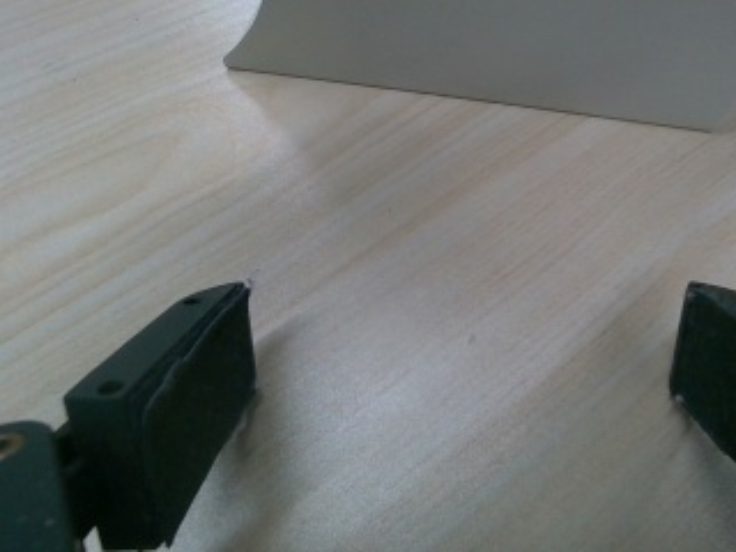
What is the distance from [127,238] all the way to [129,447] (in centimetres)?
7.8

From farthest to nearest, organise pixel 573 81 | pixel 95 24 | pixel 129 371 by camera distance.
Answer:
pixel 95 24, pixel 573 81, pixel 129 371

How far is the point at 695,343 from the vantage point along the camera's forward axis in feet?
0.252

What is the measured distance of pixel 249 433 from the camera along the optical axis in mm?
102

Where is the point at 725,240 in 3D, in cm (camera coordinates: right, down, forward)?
(8.7, -0.9, 11.4)

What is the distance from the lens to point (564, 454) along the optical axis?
0.094 metres

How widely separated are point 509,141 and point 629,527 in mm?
96

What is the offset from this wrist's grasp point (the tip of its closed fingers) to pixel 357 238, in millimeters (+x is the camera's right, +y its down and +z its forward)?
(-22, -17, 10)

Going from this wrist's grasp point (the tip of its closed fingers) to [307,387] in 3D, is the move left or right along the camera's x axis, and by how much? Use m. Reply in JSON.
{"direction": "left", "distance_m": 0.032}

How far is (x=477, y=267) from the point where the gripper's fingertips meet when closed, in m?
0.012

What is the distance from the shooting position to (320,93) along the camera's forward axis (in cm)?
14.7

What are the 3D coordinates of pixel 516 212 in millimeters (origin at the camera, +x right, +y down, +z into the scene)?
(37, -16, 122)

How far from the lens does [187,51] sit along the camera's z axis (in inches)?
6.25

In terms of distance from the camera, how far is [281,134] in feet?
0.458

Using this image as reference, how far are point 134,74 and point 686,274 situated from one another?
0.532ft

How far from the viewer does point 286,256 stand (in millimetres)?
121

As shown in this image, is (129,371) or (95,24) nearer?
(129,371)

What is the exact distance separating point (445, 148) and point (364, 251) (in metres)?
0.038

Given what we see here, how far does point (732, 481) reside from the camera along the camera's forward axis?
8.9cm

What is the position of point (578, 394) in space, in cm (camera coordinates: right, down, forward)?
(4.4, 2.5, 10.0)

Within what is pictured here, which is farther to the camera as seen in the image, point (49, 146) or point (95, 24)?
point (95, 24)

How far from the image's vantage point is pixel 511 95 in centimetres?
13.9

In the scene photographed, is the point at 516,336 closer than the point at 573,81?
Yes

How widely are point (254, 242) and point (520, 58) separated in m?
0.084

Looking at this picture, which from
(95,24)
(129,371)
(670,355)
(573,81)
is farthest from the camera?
(95,24)

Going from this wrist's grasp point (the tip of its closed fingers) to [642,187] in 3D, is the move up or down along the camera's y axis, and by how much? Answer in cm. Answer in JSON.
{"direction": "up", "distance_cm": 3.1}

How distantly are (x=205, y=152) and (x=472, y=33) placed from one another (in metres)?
0.077
